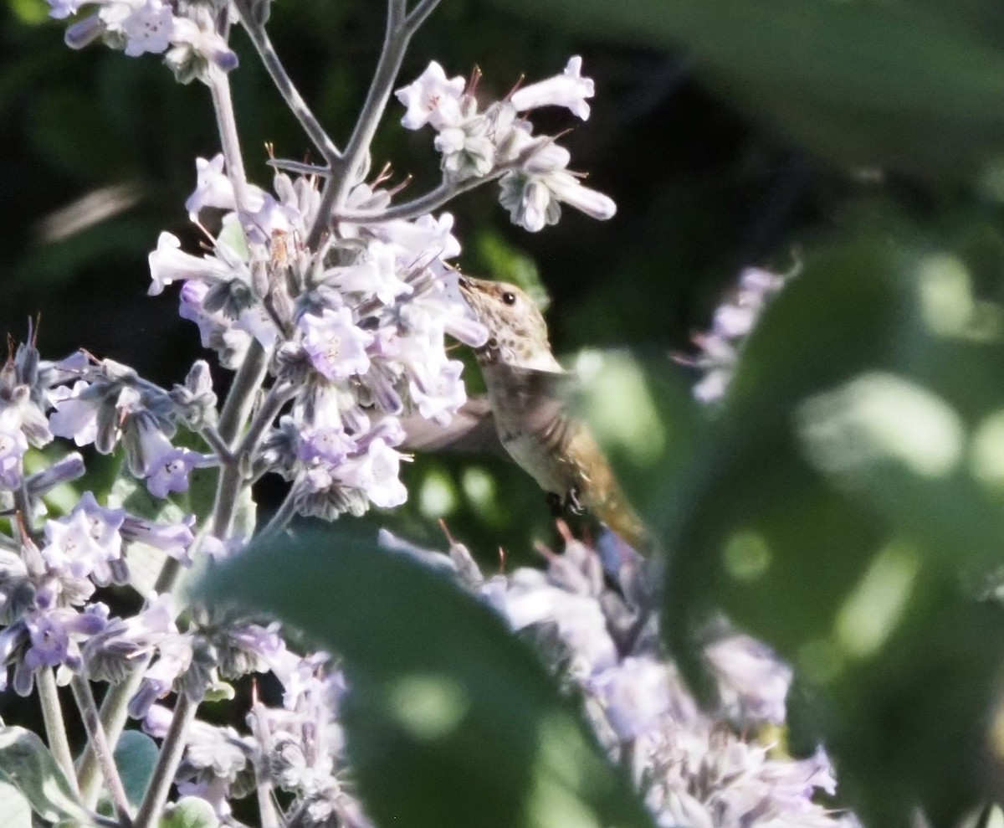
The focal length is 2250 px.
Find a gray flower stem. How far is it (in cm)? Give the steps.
Position in the image: (119, 702)
Opposite edges: (82, 801), (175, 560)
Apparent size = √((175 − 82)² + (801 − 560)²) = 258 px
True size ≈ 6.1 cm
Distance from the camera = focal length × true size ÷ apparent size = 2250 × 6.1 ÷ 258 = 53.2 cm
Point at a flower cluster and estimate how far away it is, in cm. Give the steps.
Position in the image: (327, 331)
Opposite edges: (219, 156), (406, 496)
Apparent size = √((406 − 219)² + (496 − 156)²) = 388 px
True size ≈ 8.8 cm
Distance from the camera = focal length × true size ÷ apparent size = 2250 × 8.8 ÷ 388 = 51.0 cm
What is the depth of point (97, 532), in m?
0.511
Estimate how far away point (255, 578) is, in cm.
24.9
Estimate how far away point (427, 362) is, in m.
0.509
